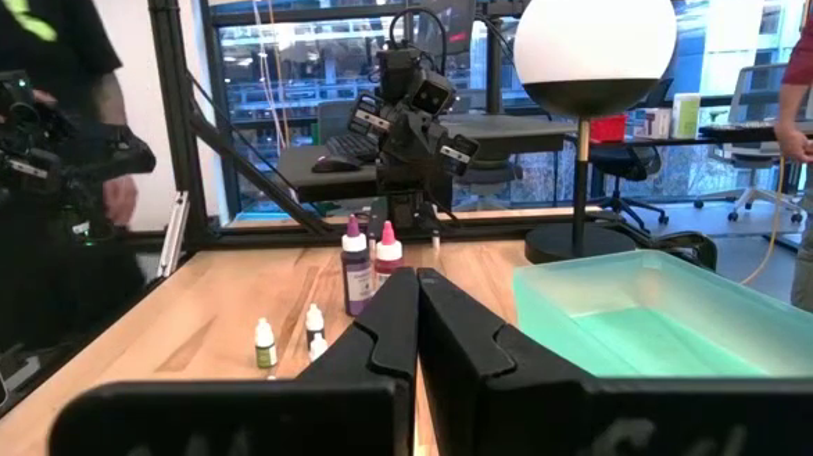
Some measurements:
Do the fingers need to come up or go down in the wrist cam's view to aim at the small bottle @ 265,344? down
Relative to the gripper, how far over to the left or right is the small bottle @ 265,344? left by 11.4 centimetres
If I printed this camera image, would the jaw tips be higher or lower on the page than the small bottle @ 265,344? higher
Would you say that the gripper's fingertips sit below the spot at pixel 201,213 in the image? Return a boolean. true
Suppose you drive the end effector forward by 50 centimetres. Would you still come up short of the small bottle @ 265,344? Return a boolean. false
